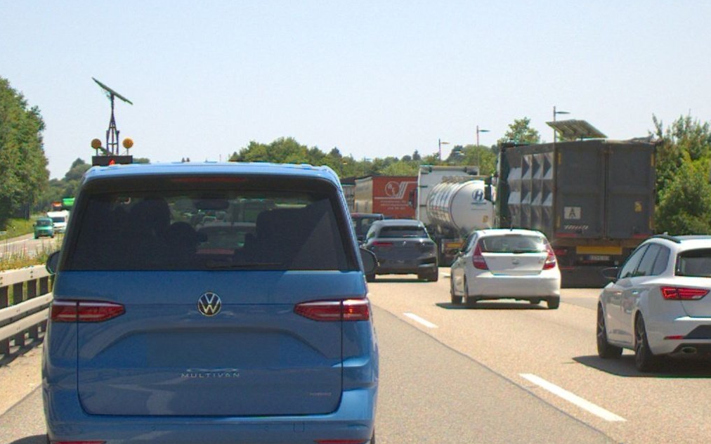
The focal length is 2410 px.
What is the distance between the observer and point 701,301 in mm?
24063

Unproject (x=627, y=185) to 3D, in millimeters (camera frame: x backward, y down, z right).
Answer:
(-59594, -878, 6687)

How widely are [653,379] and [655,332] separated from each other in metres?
1.92

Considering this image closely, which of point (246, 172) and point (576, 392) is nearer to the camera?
point (246, 172)

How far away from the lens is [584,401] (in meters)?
20.9

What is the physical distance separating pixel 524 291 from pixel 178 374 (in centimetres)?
3131

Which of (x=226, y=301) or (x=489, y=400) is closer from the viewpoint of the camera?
(x=226, y=301)

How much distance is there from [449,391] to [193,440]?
29.9 ft

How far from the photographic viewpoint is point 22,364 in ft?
84.3

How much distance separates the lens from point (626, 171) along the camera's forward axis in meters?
59.6

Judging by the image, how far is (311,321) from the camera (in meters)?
12.8

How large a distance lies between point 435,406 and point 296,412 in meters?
7.54

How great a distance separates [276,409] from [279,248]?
87 centimetres

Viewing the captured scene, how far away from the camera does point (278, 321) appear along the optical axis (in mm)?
12786

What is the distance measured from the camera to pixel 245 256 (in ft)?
42.2

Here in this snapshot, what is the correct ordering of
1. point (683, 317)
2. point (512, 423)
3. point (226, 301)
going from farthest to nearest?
point (683, 317), point (512, 423), point (226, 301)

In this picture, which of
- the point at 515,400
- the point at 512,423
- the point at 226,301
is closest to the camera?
the point at 226,301

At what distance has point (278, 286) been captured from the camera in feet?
42.0

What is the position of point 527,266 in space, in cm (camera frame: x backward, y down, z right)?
(-4408, 81, 314)

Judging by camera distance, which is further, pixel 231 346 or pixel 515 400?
pixel 515 400

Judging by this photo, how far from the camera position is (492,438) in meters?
17.2

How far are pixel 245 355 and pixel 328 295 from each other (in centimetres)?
54

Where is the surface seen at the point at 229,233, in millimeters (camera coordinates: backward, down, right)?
(-13016, 60, -683)
